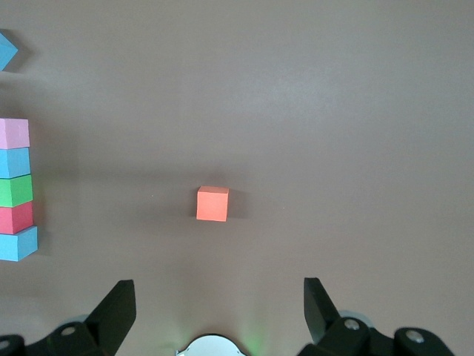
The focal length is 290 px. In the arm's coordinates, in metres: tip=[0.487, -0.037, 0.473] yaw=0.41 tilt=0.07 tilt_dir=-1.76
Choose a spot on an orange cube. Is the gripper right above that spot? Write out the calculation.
Orange cube: pixel (212, 203)
Where the gripper would land: (239, 169)
Offset right in the image ≈ -0.056 m
Offset up in the image ≈ -0.063 m
Image right, in the arm's axes = (cos(yaw), sin(yaw)) = (cos(0.41), sin(0.41)) = (0.917, 0.399)
Image up, in the arm's axes = (-sin(yaw), cos(yaw)) = (-0.399, 0.917)
Move = offset right * image right + offset up * image up = -0.056 * (0.917, 0.399) + (-0.063) * (-0.399, 0.917) = (-0.026, -0.080) m
Target = tip + move = (0.487, -0.037) + (-0.026, -0.080) = (0.461, -0.117) m
Length of the move = sqrt((-0.026)^2 + (-0.080)^2) = 0.084 m
Lined up (within 0.02 m)? 0.084 >= 0.02, so no
